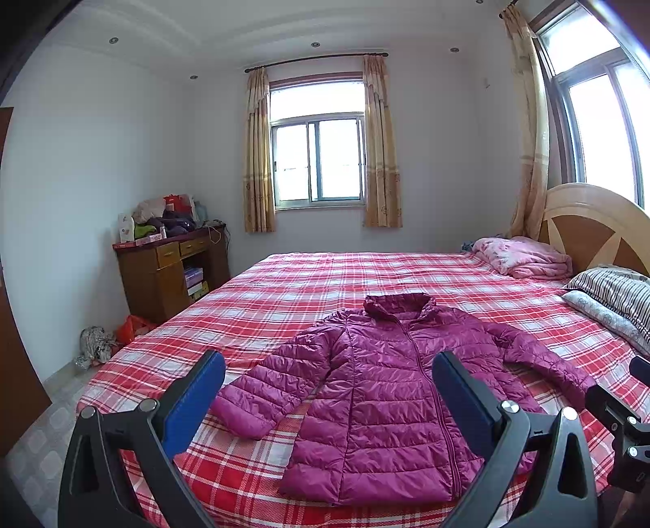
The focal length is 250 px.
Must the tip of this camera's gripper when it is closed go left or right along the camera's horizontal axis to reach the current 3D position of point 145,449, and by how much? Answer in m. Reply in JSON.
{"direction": "left", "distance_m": 0.050}

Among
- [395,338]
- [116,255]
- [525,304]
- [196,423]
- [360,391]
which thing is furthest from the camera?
[116,255]

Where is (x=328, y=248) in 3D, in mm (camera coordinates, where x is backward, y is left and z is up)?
(-2623, -18, 329)

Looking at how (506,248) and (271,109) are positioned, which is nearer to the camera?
(506,248)

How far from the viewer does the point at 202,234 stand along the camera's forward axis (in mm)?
2264

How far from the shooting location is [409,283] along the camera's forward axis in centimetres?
106.0

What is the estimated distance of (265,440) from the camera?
34.5 cm

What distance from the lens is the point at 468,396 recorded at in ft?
0.245

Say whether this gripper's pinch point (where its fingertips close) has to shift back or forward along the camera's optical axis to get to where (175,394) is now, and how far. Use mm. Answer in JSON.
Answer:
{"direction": "back", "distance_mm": 58}

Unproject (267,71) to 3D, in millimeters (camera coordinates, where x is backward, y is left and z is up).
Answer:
(-2096, 698, 2419)

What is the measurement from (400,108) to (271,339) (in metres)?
2.565

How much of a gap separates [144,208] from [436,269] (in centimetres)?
241.0

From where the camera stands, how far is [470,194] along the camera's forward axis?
2196 millimetres

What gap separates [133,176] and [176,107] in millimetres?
1153

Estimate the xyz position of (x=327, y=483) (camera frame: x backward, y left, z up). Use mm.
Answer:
(-256, -1, -277)

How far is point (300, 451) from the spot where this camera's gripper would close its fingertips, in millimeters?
289

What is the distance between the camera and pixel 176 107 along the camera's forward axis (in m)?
2.099

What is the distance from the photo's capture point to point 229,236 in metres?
2.729

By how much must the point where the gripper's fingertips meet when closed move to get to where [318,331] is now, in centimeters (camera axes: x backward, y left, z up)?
(-48.8, 2.2, -9.6)

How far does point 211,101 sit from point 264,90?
0.781 m

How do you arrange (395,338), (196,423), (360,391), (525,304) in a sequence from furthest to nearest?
1. (525,304)
2. (395,338)
3. (360,391)
4. (196,423)

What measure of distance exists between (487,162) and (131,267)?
3.541m

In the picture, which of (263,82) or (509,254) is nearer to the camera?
(509,254)

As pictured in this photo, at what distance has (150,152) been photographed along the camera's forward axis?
189.3cm

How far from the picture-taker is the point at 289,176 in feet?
8.457

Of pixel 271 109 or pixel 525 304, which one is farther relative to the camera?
pixel 271 109

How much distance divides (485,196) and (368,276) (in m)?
1.966
